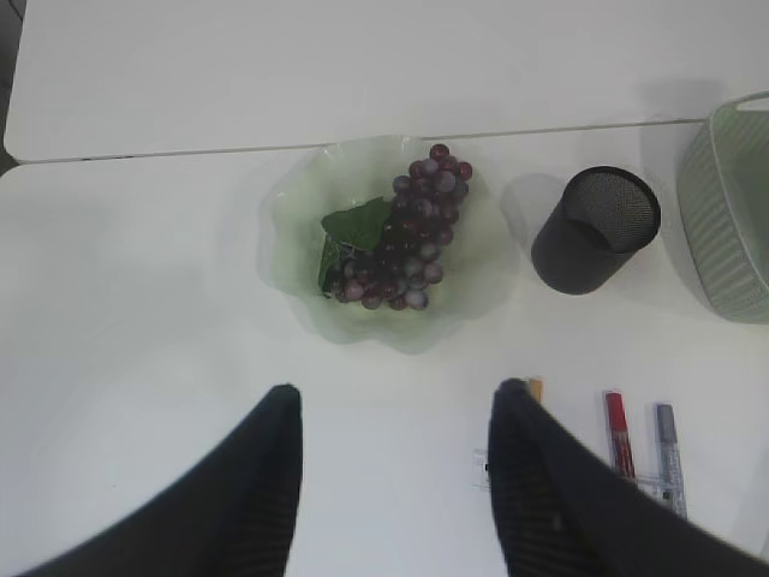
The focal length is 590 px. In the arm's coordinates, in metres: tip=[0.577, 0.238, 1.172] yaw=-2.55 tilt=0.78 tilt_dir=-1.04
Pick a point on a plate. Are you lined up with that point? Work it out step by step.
Plate: pixel (290, 228)
Going straight down, the gripper lands at: (358, 499)
Offset right in the image ≈ -0.070 m
Offset up in the image ≈ 0.230 m
Image right, in the arm's axes = (cos(yaw), sin(yaw)) = (cos(-2.55), sin(-2.55)) = (-0.830, -0.558)
Image up, in the arm's axes = (-sin(yaw), cos(yaw)) = (0.558, -0.830)
Move = offset right × image right + offset up × image up = -0.070 × (-0.830, -0.558) + 0.230 × (0.558, -0.830) = (0.186, -0.152) m
New position = tip + move = (0.577, 0.238) + (0.186, -0.152) = (0.763, 0.086) m
Length of the move = √(0.186² + (-0.152)²) = 0.240 m
Lined up (within 0.02 m)? 0.240 ≥ 0.02, so no
